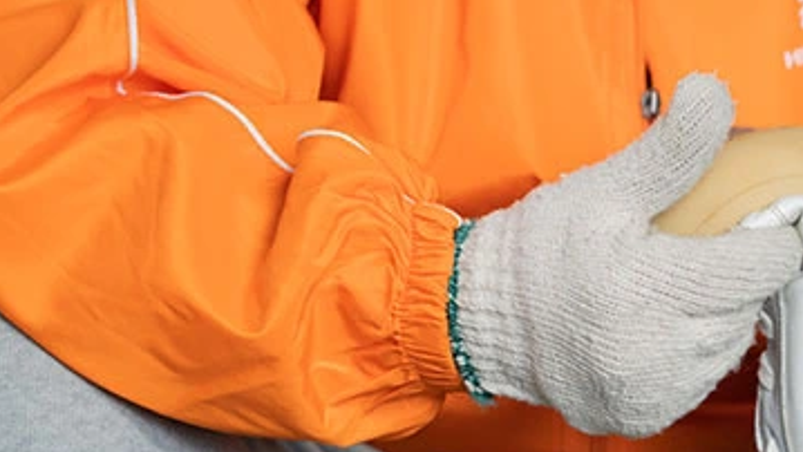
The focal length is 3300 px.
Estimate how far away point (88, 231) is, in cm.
146.6
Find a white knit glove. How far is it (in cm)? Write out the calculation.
Pixel: (616, 285)
Edges: (477, 397), (732, 124)
Size in pixels = sqrt((732 - 477)^2 + (397 - 124)^2) = 374 px
Physical size ≈ 16.4 cm
Depth = focal length * physical size / size in pixels = 3300 * 16.4 / 374 = 144.7 cm
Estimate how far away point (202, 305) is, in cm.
143.8
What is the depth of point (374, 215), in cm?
146.0
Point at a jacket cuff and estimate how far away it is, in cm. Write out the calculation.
Pixel: (432, 298)
Edges: (430, 390), (432, 204)
Size in pixels = sqrt((432 - 430)^2 + (390 - 204)^2) = 186 px
Physical size ≈ 8.2 cm
Depth = focal length * physical size / size in pixels = 3300 * 8.2 / 186 = 145.5 cm
